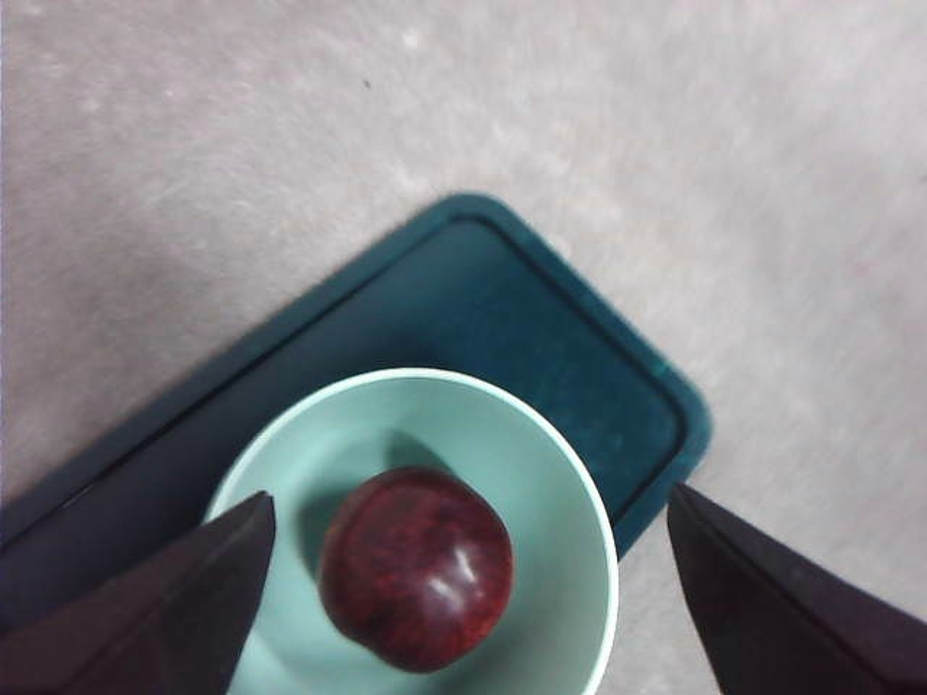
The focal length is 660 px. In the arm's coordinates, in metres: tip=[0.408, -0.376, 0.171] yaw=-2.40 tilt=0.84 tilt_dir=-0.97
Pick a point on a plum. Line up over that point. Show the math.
Plum: pixel (416, 566)
Where the gripper would land: (433, 572)
Offset right in the image ≈ -0.006 m
Offset up in the image ≈ 0.001 m
Image right, in the arm's axes = (cos(yaw), sin(yaw)) = (cos(-2.40), sin(-2.40)) = (-0.737, -0.675)
Image up, in the arm's axes = (-sin(yaw), cos(yaw)) = (0.675, -0.737)
Move = offset right × image right + offset up × image up = -0.006 × (-0.737, -0.675) + 0.001 × (0.675, -0.737) = (0.005, 0.003) m
Target = tip + move = (0.408, -0.376) + (0.005, 0.003) = (0.413, -0.373) m
Distance to move = √(0.005² + 0.003²) = 0.006 m
Lined up before the move (within 0.02 m)? 0.006 < 0.02, so yes
